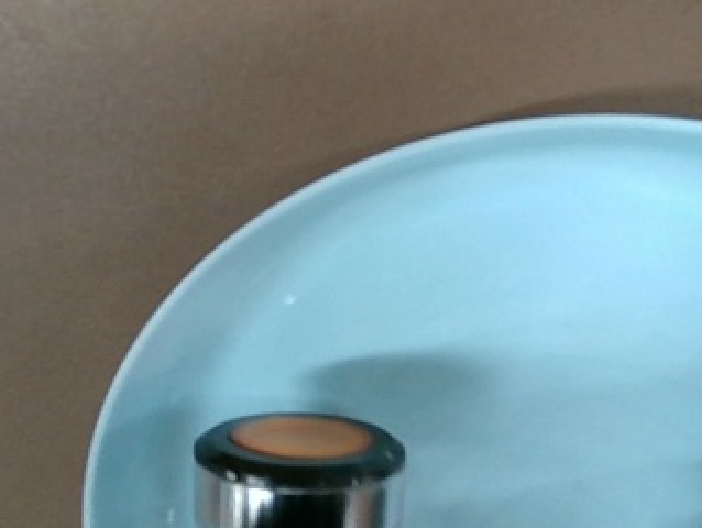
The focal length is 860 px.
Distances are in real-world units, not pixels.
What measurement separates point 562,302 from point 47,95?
98 millimetres

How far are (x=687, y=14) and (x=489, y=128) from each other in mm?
35

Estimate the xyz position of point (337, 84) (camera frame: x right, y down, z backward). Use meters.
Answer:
(-0.002, -0.030, -0.143)

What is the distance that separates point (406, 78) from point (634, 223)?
0.148 ft

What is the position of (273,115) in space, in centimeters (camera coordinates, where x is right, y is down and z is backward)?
(-1.3, -2.5, -14.7)

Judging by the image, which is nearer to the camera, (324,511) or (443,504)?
(324,511)

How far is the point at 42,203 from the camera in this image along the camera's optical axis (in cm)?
15.9

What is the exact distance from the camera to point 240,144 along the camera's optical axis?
15.0 cm

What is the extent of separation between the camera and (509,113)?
0.14 meters

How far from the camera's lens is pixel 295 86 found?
14.5 cm

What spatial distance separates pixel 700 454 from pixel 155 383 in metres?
0.10

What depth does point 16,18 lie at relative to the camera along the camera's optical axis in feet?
0.48

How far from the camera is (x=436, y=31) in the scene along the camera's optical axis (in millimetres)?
138

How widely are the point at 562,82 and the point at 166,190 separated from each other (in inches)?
2.79

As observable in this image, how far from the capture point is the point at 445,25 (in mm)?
138

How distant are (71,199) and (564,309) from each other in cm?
9.2

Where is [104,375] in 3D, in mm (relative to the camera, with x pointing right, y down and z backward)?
(-50, 23, -172)

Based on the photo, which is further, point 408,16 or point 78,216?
point 78,216

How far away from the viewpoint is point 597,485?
0.540ft

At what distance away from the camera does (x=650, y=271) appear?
147mm

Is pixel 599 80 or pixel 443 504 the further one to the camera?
pixel 443 504
